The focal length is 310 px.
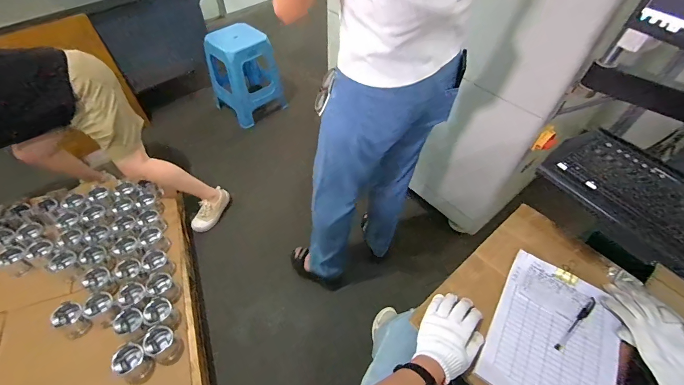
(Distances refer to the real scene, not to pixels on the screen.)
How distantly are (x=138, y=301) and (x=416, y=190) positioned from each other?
46.37 inches

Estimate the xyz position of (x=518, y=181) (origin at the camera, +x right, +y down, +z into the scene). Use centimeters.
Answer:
(63.2, -3.9, 112.2)

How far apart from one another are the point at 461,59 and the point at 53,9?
245.9cm

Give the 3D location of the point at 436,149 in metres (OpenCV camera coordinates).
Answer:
(0.381, -0.173, 1.258)

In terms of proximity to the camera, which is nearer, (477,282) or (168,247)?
(477,282)

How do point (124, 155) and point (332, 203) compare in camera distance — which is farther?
point (124, 155)

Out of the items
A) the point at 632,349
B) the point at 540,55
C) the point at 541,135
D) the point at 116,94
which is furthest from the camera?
the point at 116,94

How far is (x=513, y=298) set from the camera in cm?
65.0

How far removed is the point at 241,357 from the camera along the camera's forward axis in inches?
47.87

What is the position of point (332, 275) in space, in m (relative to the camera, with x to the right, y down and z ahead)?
(-0.040, 0.350, 1.317)

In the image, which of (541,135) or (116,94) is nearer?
(541,135)

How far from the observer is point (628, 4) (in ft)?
2.17

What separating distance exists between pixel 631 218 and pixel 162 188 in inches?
63.45

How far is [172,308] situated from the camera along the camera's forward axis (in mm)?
1112

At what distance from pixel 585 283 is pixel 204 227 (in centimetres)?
141.5

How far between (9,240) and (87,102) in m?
0.64

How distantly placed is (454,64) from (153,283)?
1216 millimetres

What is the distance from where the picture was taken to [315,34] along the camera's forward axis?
1.93 meters

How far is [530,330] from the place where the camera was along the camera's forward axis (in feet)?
2.00

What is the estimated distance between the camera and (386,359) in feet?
2.17

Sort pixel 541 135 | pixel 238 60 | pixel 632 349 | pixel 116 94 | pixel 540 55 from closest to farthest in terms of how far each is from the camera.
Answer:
pixel 632 349 < pixel 540 55 < pixel 541 135 < pixel 116 94 < pixel 238 60

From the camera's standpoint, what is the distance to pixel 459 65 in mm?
714

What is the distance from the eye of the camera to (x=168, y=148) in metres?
1.71
